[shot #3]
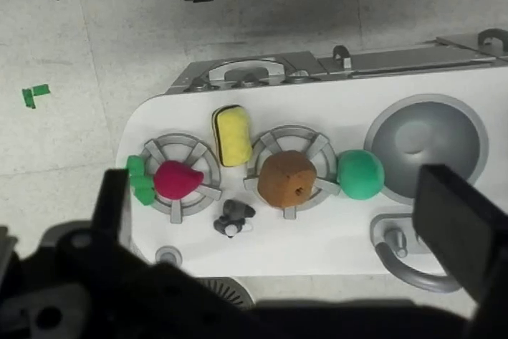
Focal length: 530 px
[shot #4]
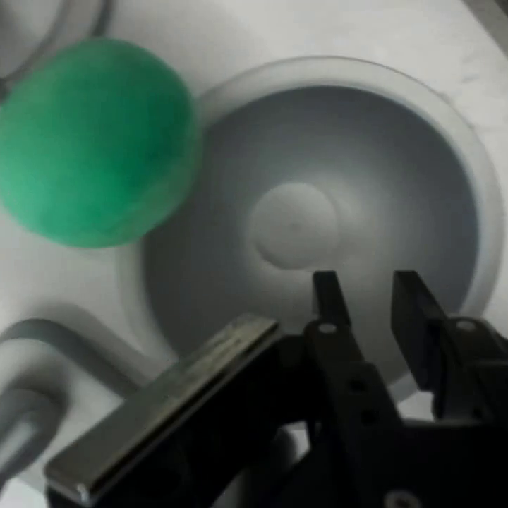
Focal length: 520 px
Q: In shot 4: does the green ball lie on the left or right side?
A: left
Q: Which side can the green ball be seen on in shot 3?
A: right
